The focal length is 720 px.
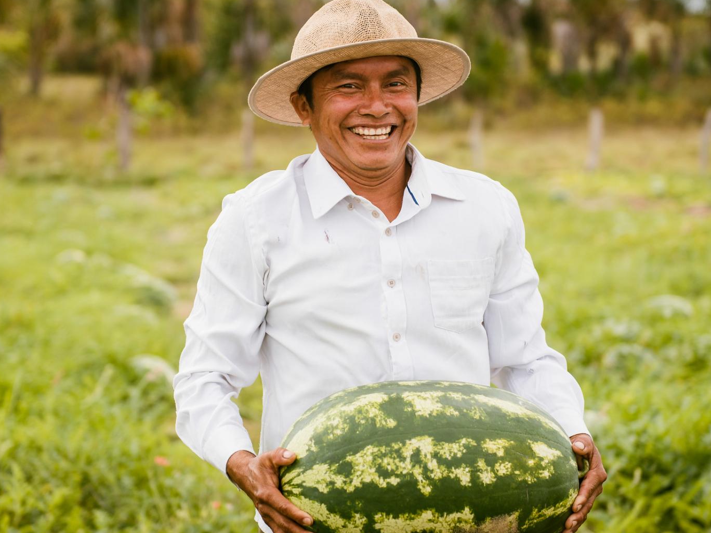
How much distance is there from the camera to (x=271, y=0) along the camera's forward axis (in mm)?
32441

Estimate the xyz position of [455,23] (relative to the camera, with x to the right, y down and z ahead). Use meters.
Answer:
(3.34, -8.17, 24.23)

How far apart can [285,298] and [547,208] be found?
9609 millimetres

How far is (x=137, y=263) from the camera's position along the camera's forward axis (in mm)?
8243

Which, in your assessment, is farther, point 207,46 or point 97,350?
point 207,46

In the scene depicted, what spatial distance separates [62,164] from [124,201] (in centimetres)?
551

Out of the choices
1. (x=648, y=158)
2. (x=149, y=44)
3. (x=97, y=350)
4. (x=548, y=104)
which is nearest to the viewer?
(x=97, y=350)

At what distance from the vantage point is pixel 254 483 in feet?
5.38

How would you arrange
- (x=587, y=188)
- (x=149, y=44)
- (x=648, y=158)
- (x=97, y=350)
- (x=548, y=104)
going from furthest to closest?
(x=548, y=104) → (x=149, y=44) → (x=648, y=158) → (x=587, y=188) → (x=97, y=350)

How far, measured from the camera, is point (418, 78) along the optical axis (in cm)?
212

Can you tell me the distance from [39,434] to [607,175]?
1261 cm

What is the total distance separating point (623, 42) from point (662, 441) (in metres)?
27.3

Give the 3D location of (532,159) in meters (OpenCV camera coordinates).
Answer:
(4.45, -2.69, 18.13)

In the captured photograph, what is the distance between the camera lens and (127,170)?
16.5 meters

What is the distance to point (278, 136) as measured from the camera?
22664 millimetres

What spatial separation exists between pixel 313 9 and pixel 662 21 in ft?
46.7

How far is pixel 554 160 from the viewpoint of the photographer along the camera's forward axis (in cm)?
1791

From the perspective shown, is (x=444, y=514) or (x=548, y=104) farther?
(x=548, y=104)

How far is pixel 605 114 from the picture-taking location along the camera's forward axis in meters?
24.2

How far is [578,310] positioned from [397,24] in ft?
14.9

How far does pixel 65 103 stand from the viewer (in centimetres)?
2520

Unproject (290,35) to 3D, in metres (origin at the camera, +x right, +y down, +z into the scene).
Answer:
(-2.82, -10.02, 31.23)

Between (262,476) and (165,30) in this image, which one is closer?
(262,476)
